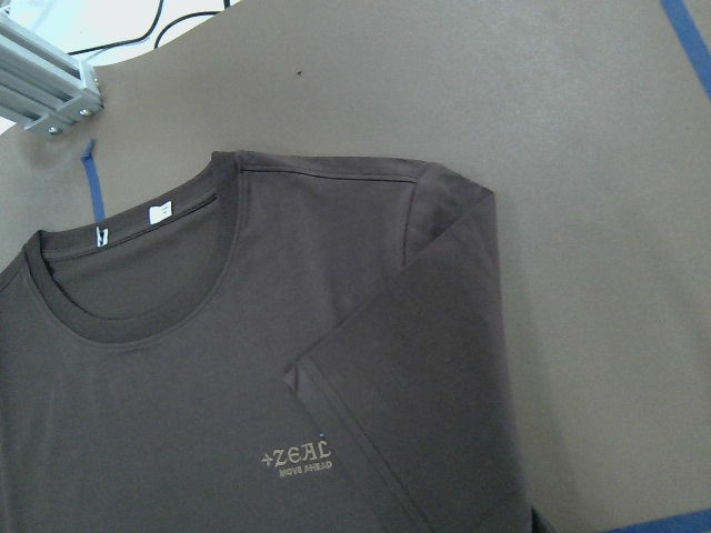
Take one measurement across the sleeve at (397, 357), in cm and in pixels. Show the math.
Actual span ≈ 13.0 cm
Edge pixels: (288, 370), (502, 345)
Span in pixels = √((502 - 288)² + (370 - 345)²) = 215 px
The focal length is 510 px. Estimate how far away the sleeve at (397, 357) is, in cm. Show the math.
Depth = focal length × actual span / span in pixels = 510 × 13.0 / 215 = 30.8 cm
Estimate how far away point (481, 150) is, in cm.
30.6
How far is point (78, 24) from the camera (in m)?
0.584
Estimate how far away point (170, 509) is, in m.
0.335
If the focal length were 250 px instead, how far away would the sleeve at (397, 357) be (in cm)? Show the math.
Depth = focal length × actual span / span in pixels = 250 × 13.0 / 215 = 15.1 cm
